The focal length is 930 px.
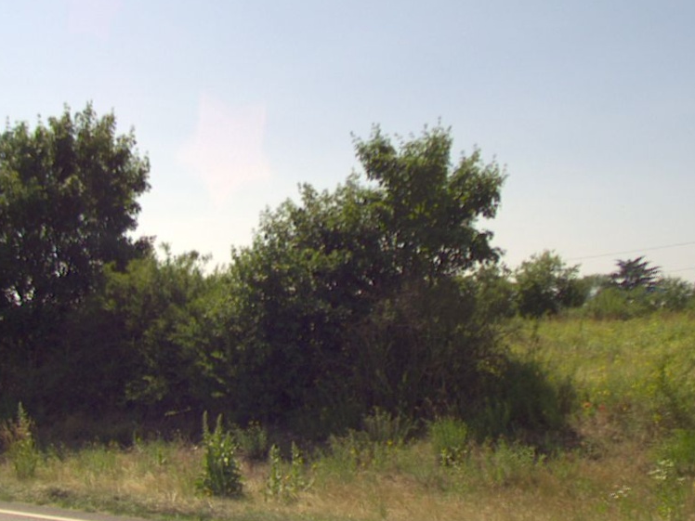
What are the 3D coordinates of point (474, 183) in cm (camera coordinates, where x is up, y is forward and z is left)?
(114, 1532, -190)

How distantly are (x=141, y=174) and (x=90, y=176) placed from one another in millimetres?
1327

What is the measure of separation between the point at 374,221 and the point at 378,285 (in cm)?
128

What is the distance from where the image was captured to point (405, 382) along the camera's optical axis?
44.2 feet

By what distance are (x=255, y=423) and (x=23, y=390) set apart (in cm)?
558

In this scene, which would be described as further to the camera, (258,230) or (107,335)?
(107,335)

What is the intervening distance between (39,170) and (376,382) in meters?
8.75

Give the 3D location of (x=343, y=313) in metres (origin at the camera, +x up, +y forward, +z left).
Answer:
(-0.78, 14.17, 0.09)

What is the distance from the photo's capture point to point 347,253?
15.3 m

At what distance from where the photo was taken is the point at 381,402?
13573mm

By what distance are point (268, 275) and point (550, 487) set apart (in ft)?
18.1

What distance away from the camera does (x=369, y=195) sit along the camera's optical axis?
15219 mm

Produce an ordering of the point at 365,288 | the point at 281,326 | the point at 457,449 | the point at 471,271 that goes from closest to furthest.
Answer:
the point at 457,449, the point at 281,326, the point at 365,288, the point at 471,271

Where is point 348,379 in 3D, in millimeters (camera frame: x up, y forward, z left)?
(-1730, 14009, -3)

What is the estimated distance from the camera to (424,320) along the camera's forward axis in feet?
45.4

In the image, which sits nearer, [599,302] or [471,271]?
[471,271]

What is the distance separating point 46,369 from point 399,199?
22.7ft

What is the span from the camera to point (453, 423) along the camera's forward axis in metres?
12.6

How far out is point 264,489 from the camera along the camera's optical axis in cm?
1105

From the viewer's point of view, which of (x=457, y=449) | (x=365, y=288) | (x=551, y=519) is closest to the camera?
(x=551, y=519)

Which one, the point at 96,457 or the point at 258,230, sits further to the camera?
the point at 258,230

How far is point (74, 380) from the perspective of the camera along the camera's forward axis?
54.0 feet

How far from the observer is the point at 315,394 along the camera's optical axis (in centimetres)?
1416
